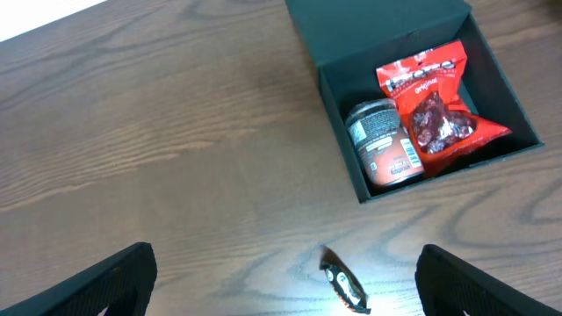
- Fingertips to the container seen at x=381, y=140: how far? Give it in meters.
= 0.282
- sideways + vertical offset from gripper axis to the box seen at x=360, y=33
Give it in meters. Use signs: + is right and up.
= 0.101, 0.055
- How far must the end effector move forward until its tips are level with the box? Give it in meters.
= 0.336
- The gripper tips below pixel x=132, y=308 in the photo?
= no
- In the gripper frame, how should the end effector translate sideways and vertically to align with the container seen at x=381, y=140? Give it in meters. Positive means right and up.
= 0.119, -0.061
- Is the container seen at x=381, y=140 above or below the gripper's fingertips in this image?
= above
